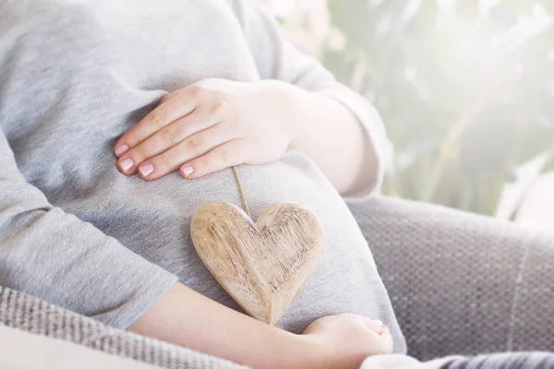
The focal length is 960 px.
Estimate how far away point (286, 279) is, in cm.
74.1
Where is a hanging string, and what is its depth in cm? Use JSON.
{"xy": [241, 191], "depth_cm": 81.4}
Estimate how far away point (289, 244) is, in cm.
74.8
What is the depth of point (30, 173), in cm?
81.3
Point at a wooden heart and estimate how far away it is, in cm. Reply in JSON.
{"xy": [258, 254], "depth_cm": 74.1}
